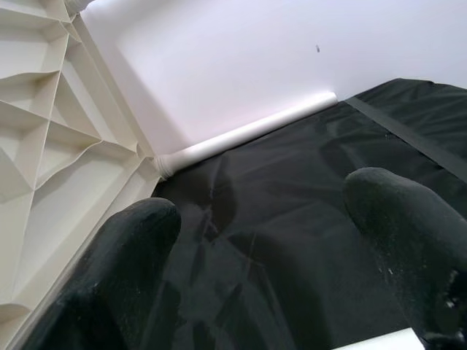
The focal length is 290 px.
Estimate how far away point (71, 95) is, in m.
0.376
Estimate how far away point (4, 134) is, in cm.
27.6
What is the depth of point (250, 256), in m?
0.259
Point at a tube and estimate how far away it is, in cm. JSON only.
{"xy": [169, 164], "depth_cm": 59.9}
